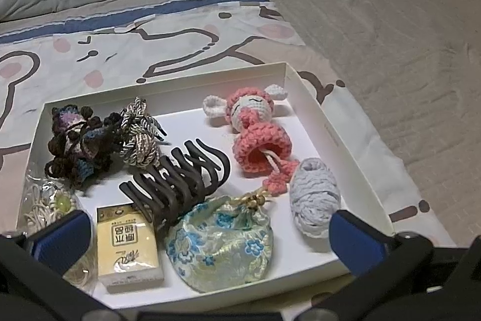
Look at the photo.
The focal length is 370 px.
Q1. Reading the image from its top edge downward, does the pink crocheted doll come after the blue floral pouch?
A1. no

Q2. In the camera image, which one lacks the other on its right side: the yellow tissue pack or the pink crocheted doll?
A2. the pink crocheted doll

Q3. Assuming the lens faces north, is the yellow tissue pack west or east of the pink crocheted doll?
A3. west

Q4. Which edge of the image, right or left, should be trimmed inward to remove the blue floral pouch while keeping the grey yarn ball?
A4. left

Q5. If I'm looking into the lens and want the blue floral pouch moved next to the grey yarn ball, do I move it to my left or right?
A5. left

Q6. Treated as a south-up map, would the blue floral pouch lie to the south of the pink crocheted doll?
A6. no

